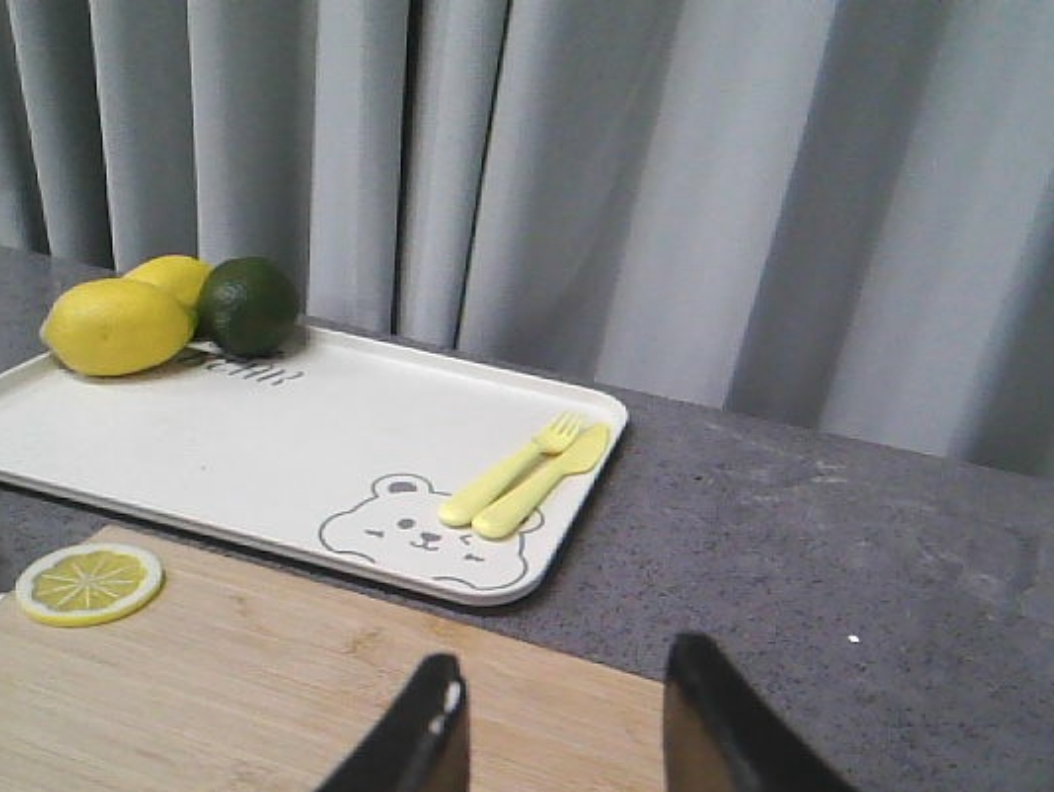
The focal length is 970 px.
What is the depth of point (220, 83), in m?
0.731
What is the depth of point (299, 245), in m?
0.819
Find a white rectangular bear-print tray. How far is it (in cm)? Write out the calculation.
Pixel: (318, 453)
Edges: (7, 371), (579, 508)
Size in the image = √((579 − 7)² + (508 − 371)²) = 588 px
True size ≈ 37.1 cm
Distance from the camera = focal length × true size ÷ size in the image = 970 × 37.1 ÷ 588 = 61.2 cm
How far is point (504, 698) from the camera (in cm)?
40.4
